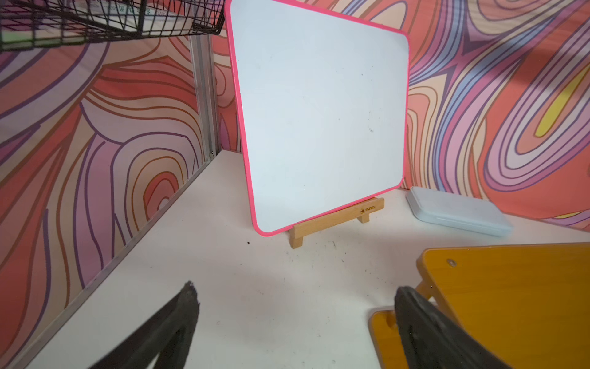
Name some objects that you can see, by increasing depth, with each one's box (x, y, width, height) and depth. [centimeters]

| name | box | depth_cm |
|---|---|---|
| wooden stand | [289, 198, 95, 51] | 36.3 |
| light blue plastic case | [407, 187, 106, 49] | 44.1 |

